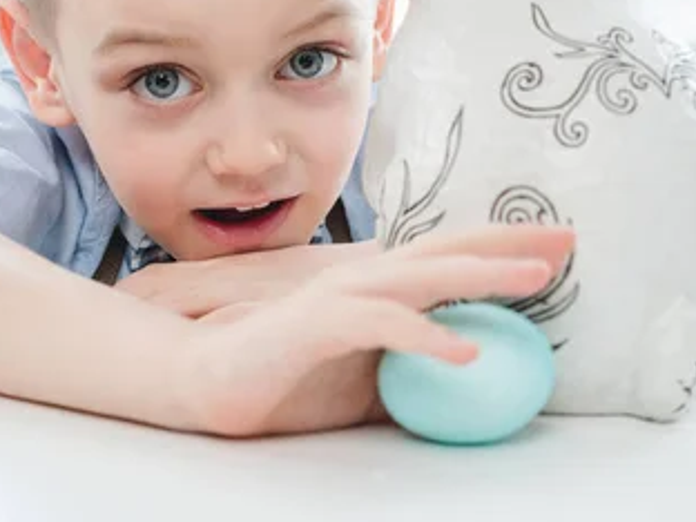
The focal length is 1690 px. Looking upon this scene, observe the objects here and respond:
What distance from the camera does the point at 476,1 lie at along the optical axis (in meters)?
0.69

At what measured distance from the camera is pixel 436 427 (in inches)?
25.7

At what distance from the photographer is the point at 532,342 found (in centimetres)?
66

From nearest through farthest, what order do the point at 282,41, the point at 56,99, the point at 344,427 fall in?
the point at 344,427 → the point at 282,41 → the point at 56,99

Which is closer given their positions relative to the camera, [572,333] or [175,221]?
[572,333]

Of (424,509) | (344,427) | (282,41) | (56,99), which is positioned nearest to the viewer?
(424,509)

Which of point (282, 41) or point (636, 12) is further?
point (282, 41)

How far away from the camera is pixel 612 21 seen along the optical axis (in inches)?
27.1

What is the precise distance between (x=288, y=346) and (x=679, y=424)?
0.56 feet

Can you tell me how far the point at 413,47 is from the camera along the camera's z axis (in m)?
0.70

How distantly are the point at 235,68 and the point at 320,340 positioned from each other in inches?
10.3

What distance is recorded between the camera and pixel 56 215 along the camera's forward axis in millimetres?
1068

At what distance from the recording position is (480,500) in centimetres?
59

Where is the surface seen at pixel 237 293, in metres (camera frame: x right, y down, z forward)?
(-0.05, 0.02, 0.81)

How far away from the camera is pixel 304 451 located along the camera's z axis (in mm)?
654

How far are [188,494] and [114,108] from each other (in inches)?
13.8

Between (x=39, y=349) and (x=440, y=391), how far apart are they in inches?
7.7

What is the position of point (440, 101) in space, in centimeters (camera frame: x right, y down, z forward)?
(4, -6, 68)

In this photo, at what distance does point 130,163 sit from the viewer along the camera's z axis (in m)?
0.91

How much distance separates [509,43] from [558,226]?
0.26ft

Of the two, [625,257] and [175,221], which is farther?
[175,221]

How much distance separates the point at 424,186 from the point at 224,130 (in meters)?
0.21

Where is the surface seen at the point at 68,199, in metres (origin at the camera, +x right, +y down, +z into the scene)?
(-0.18, -0.04, 1.08)
